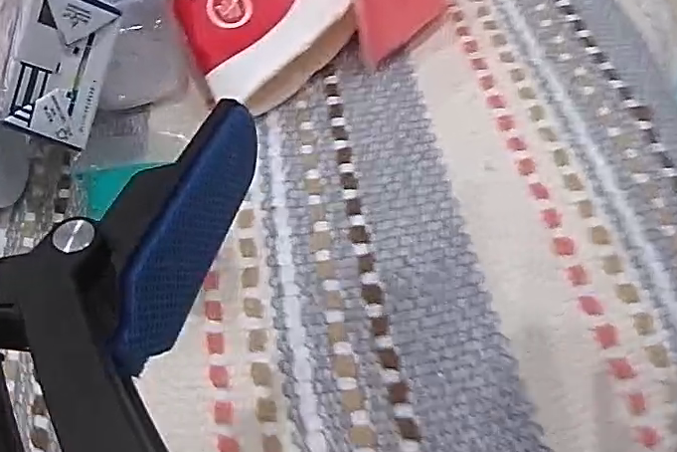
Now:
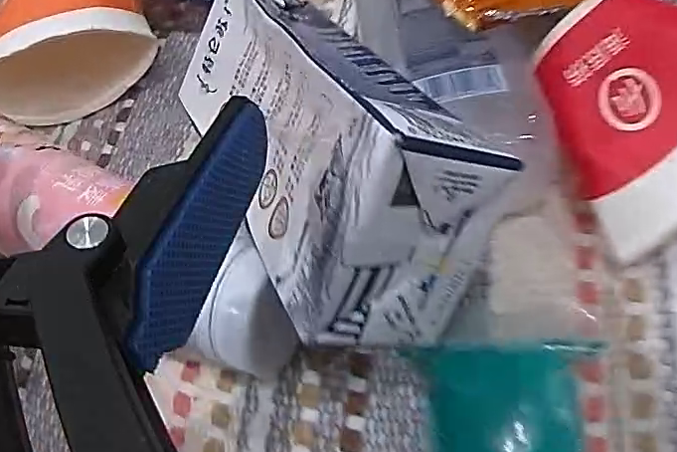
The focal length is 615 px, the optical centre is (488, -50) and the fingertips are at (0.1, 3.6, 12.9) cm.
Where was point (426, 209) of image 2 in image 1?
[61, 31]
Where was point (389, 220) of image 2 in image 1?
[37, 34]
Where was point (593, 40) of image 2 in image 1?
out of view
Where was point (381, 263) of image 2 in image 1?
[36, 67]
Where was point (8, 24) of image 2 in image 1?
out of view
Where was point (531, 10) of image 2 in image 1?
out of view
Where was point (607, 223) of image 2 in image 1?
[214, 89]
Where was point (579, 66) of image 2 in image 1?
out of view
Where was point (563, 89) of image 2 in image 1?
[184, 3]
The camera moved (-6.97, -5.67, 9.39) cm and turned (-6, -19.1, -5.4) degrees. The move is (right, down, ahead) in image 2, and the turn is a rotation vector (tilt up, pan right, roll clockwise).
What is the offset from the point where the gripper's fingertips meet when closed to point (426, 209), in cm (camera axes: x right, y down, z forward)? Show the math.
Match in image 1: (61, 31)
Lens distortion: significant, but it mostly cancels in the depth
With the camera's turn undone = (61, 31) rotated by (6, 19.1, 5.4) degrees = (315, -67)
Parallax in y = -67 - 209 = -276 px
Pixels from centre = -67 - (-50) = -17 px
Depth = (focal length * move down - pixels from centre * move ahead) / parallax = (615 * (-5.67) - (-17) * 9.39) / (-276) = (-3487.05 - (-159.63)) / (-276) = -3327.42 / (-276) = 12.1 cm
Right of the camera ~ -1.3 cm
Down from the camera ~ 5.4 cm
From the fingertips = (right, down, depth) - fingertips = (-1.3, 5.4, 12.1) - (0.1, 3.6, 12.9) = (-1.4, 1.8, -0.8) cm
Between the fingers? maybe
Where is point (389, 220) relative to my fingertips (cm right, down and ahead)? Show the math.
Match in image 1: (37, 34)
Lens distortion: significant, but it mostly cancels in the depth
With the camera's turn undone = (37, 34) rotated by (6, 19.1, 5.4) degrees = (297, -66)
Parallax in y = -66 - 220 = -286 px
Pixels from centre = -66 - (-50) = -16 px
Depth = (focal length * move down - pixels from centre * move ahead) / parallax = (615 * (-5.67) - (-16) * 9.39) / (-286) = (-3487.05 - (-150.24)) / (-286) = -3336.81 / (-286) = 11.7 cm
Right of the camera ~ -2.1 cm
Down from the camera ~ 5.6 cm
From the fingertips = (right, down, depth) - fingertips = (-2.1, 5.6, 11.7) - (0.1, 3.6, 12.9) = (-2.2, 2.0, -1.2) cm
Between the fingers? maybe
